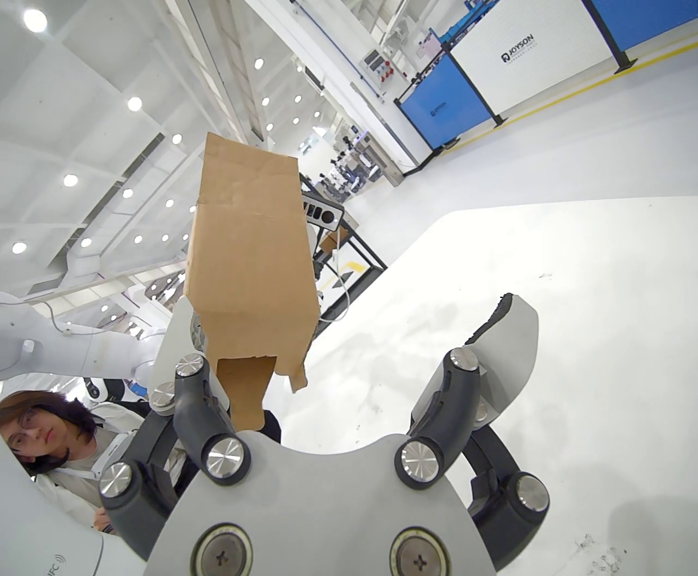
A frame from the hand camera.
Check whether the spot at x=100, y=138 lies at a greater depth than the spot at x=162, y=141. Yes or no?
No
More than 88 centimetres between the camera and the spot at x=543, y=108? Yes or no?
Yes
Let me know the depth of the spot at x=108, y=250. Round it. Write numbers in words.
Four hundred twenty-nine centimetres
How far away from the viewer does the spot at x=85, y=431 sit? Round it. Write numbers in words.
Seventy-two centimetres
